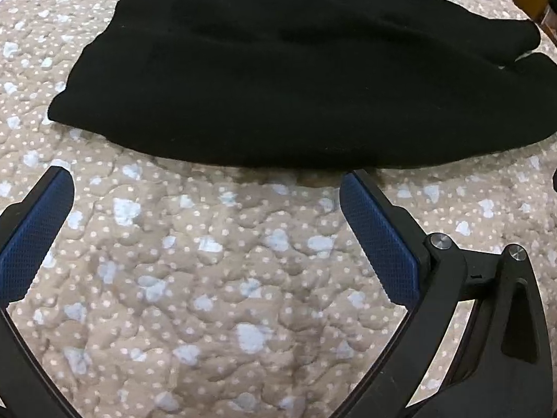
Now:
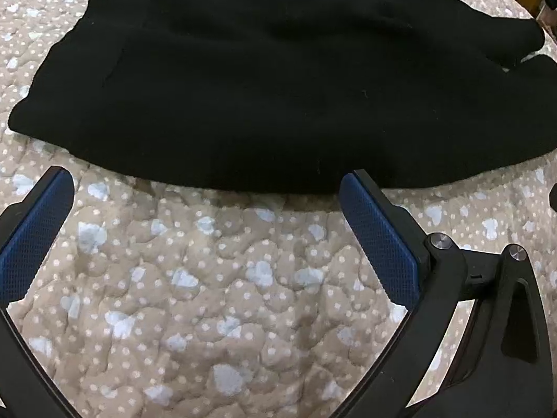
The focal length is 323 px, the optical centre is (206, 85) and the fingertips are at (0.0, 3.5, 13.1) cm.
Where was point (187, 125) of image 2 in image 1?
[211, 113]
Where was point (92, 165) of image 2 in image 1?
[126, 149]
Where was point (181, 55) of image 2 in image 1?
[204, 55]
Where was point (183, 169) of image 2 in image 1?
[208, 151]
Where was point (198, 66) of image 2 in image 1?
[218, 64]
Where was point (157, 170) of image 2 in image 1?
[185, 152]
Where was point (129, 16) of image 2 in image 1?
[154, 21]
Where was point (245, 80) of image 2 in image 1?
[261, 76]
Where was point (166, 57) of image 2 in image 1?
[190, 57]
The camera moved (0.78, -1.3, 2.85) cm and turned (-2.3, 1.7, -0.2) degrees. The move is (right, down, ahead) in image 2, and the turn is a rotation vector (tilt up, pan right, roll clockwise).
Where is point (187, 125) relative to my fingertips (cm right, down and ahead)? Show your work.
Same point in image 1: (211, 113)
Lens distortion: small
Without the rotation = (211, 113) rotated by (2.3, -1.7, 0.2) degrees = (201, 100)
Shift in y = 100 - 125 = -25 px
Pixels from centre = 100 - 85 = 15 px
Depth = (focal length × move down - pixels from centre × move ahead) / shift = (323 × (-1.3) - 15 × 2.85) / (-25) = (-419.9 - 42.75) / (-25) = -462.65 / (-25) = 18.5 cm
Right of the camera = (x - centre x) × depth / focal length = (187 - 206) × 18.5 / 323 = -1.1 cm
Down from the camera = (y - centre y) × depth / focal length = (125 - 85) × 18.5 / 323 = 2.3 cm
From the fingertips = (right, down, depth) - fingertips = (-1.1, 2.3, 18.5) - (0.0, 3.5, 13.1) = (-1.1, -1.2, 5.4) cm
Would the fingertips close on that exact spot? no
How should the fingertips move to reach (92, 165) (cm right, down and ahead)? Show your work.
Same point in image 1: (126, 149)
Lens distortion: too large to triangulate
Estimated depth ≈ 17.9 cm
Right of the camera ≈ -6.8 cm
Down from the camera ≈ 4.8 cm
From the fingertips = (right, down, depth) - fingertips = (-6.8, 4.8, 17.9) - (0.0, 3.5, 13.1) = (-6.8, 1.3, 4.8) cm
Would the fingertips close on that exact spot? no
